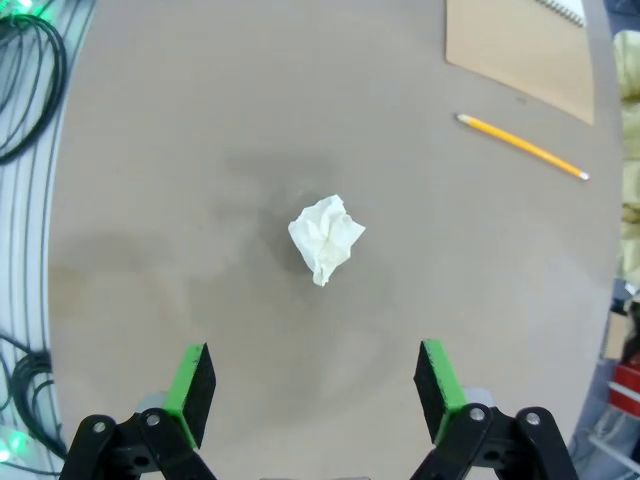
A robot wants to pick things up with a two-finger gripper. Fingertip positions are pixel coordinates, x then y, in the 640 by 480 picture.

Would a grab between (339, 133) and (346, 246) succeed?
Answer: No

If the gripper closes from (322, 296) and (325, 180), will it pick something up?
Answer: Yes

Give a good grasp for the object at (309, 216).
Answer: [[306, 293], [339, 183]]

